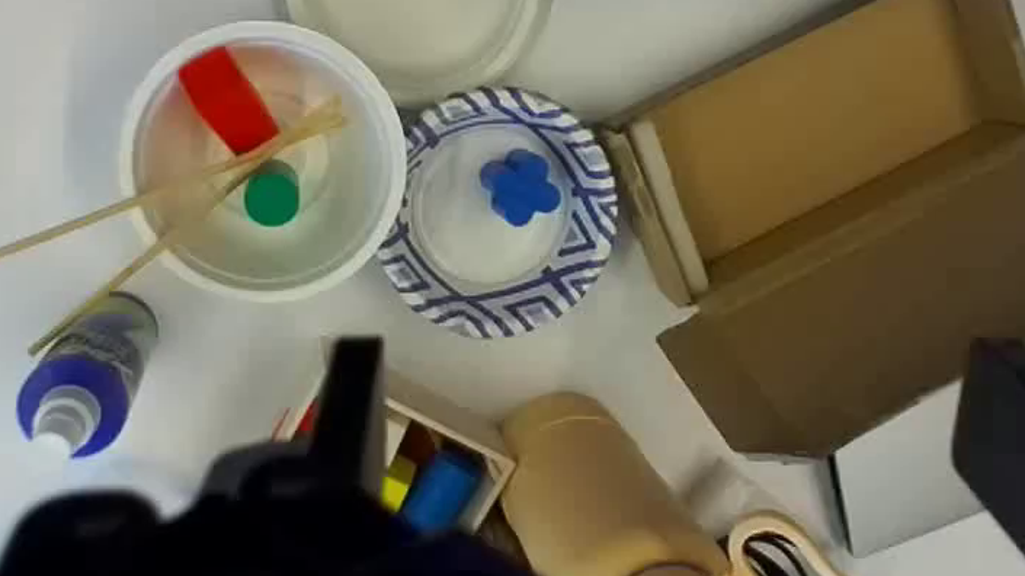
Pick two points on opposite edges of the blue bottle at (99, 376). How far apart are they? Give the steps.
True size ~ 4.6 cm
Edge pixels: (47, 350), (134, 394)
Size in pixels = sqrt((134 - 47)**2 + (394 - 350)**2) = 97 px
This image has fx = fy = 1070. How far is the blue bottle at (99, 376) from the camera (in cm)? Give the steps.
Depth = focal length * true size / size in pixels = 1070 * 4.6 / 97 = 50.7 cm
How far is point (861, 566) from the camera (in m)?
0.776
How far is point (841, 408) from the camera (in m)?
0.571
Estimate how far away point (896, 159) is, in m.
0.703
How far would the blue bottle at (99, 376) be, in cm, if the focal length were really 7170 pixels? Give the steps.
Depth = focal length * true size / size in pixels = 7170 * 4.6 / 97 = 340.0 cm
